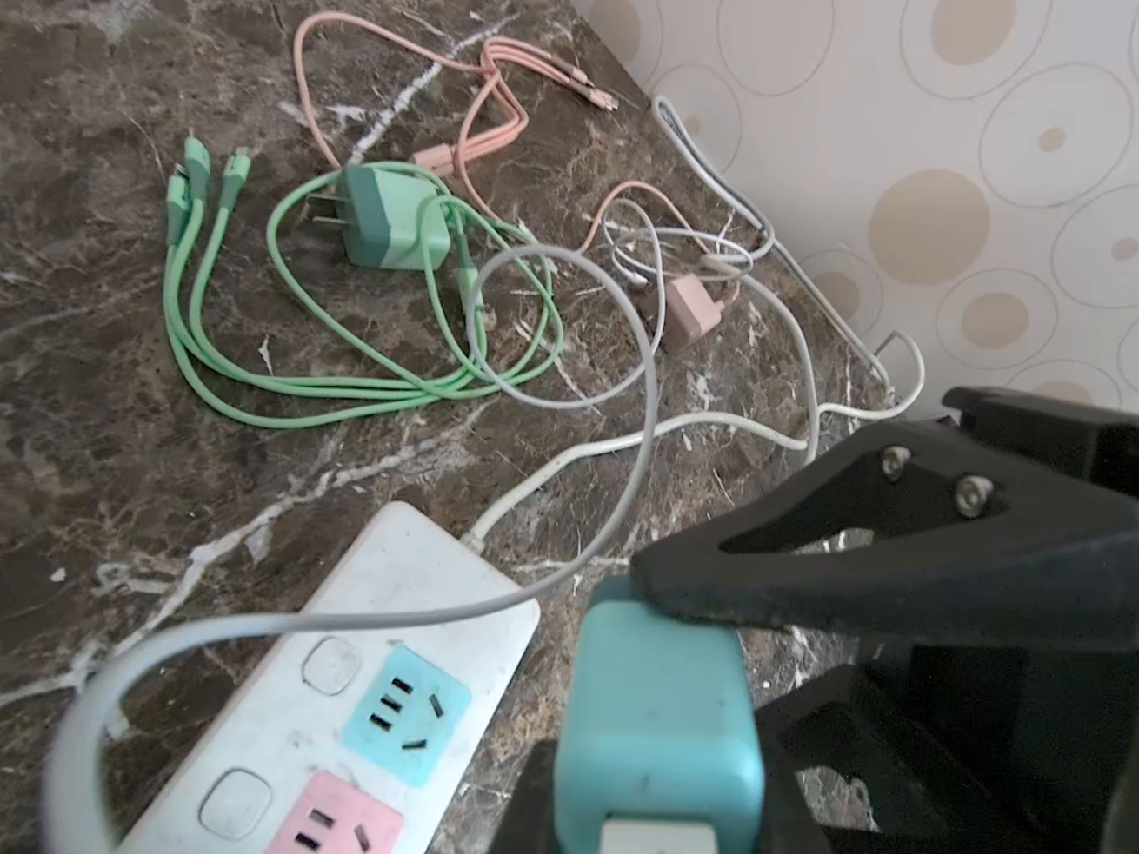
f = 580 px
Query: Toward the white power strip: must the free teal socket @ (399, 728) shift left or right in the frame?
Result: left
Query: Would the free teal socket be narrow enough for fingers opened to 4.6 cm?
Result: yes
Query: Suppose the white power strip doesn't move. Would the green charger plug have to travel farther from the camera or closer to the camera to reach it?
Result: closer
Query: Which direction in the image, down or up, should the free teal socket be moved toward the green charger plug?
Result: up
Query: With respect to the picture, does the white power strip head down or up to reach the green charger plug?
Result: up
